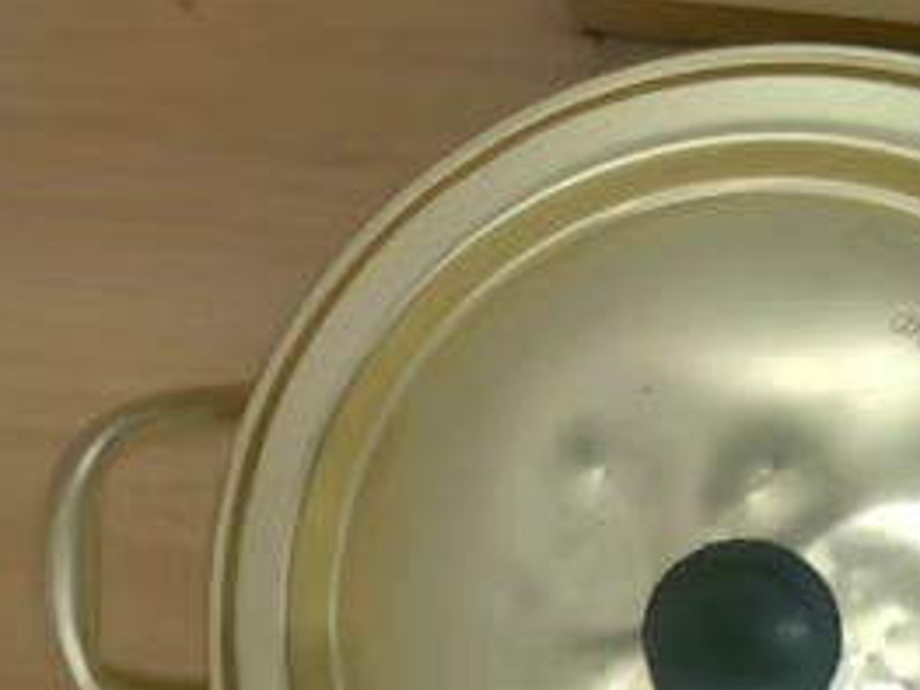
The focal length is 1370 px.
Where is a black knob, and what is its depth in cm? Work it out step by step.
Location: (743, 642)
Edge pixels: (641, 646), (841, 646)
Span in the image = 841 - 641 = 200 px
Real span: about 2.7 cm
Depth = focal length * real span / span in the image = 1370 * 2.7 / 200 = 18.5 cm
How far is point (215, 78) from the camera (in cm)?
29.2
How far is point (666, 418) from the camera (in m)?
0.20
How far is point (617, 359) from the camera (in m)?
0.20
